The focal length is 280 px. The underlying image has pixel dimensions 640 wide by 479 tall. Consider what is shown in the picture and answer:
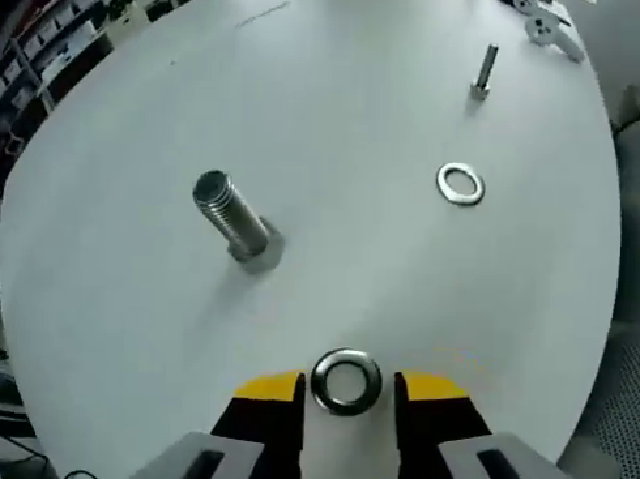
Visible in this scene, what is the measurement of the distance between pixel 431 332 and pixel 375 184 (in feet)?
0.323

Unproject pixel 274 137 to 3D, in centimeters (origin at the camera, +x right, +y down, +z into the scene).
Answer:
(-3.6, -8.0, 20.6)

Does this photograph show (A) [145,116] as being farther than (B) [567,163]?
Yes

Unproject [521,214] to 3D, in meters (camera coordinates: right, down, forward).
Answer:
(0.139, -0.019, 0.154)

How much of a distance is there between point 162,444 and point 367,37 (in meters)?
0.442

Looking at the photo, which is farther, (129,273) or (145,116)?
(145,116)

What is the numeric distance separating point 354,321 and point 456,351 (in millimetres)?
59

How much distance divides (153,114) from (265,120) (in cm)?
16.5

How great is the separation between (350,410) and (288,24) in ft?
1.515

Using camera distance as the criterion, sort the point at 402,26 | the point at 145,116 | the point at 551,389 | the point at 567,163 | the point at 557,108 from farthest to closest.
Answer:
the point at 402,26 > the point at 145,116 > the point at 557,108 > the point at 567,163 > the point at 551,389

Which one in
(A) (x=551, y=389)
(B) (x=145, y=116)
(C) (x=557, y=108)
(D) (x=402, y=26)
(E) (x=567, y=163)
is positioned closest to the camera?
(A) (x=551, y=389)

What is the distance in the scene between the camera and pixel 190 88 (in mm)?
269

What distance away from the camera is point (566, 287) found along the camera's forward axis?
0.421 ft

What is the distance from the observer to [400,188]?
0.567ft

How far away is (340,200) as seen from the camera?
174mm

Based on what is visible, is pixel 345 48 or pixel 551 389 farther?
pixel 345 48

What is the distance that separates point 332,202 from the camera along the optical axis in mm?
174

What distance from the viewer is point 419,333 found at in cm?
13.5

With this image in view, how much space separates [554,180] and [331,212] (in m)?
0.186

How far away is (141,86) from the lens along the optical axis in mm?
309

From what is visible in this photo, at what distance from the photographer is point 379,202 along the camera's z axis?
17.0 centimetres

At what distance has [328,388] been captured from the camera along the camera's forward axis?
0.129 m

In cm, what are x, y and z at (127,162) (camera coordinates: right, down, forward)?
(-20.2, -8.1, 22.8)
